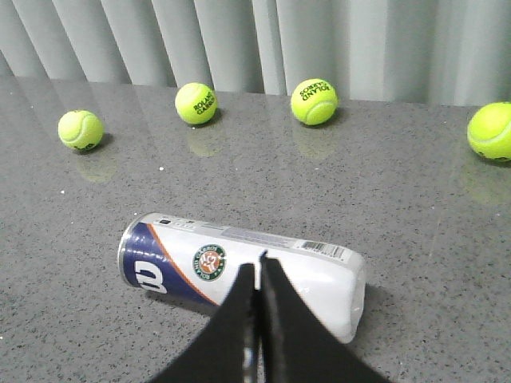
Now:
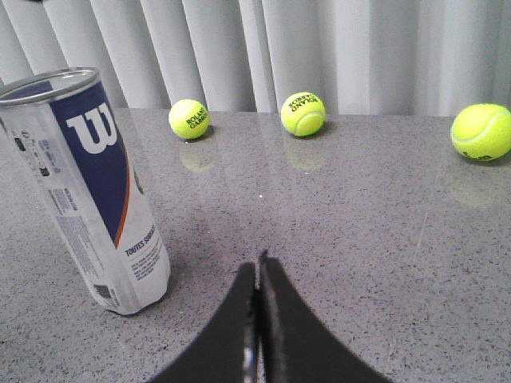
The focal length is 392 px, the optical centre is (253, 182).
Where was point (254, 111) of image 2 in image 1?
[262, 92]
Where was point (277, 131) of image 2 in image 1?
[286, 117]
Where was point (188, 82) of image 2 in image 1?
[193, 61]
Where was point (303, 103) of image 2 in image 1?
[314, 91]
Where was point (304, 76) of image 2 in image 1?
[315, 59]
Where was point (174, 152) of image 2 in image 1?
[181, 139]
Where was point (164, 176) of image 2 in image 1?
[172, 167]
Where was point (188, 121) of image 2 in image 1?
[195, 107]
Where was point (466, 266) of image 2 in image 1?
[478, 279]
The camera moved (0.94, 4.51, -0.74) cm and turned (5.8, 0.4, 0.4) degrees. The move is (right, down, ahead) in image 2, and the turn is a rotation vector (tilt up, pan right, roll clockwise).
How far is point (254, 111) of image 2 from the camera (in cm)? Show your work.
Same point in image 1: (262, 92)
Lens distortion: small
With the camera's turn undone = (262, 92) rotated by (-5.8, -0.4, -0.4) degrees = (259, 133)
Shift in y = 133 − 111 = 22 px
Pixels from centre = 133 − 182 = -49 px
Depth = (focal length × move down − pixels from centre × move ahead) / shift = (392 × 4.51 − (-49) × (-0.74)) / 22 = (1767.92 − 36.26) / 22 = 1731.66 / 22 = 78.7 cm
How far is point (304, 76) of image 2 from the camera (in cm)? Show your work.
Same point in image 1: (315, 59)
Lens distortion: small
With the camera's turn undone = (315, 59) rotated by (-5.8, -0.4, -0.4) degrees = (310, 101)
Shift in y = 101 − 76 = 25 px
Pixels from centre = 101 − 182 = -81 px
Depth = (focal length × move down − pixels from centre × move ahead) / shift = (392 × 4.51 − (-81) × (-0.74)) / 25 = (1767.92 − 59.94) / 25 = 1707.98 / 25 = 68.3 cm
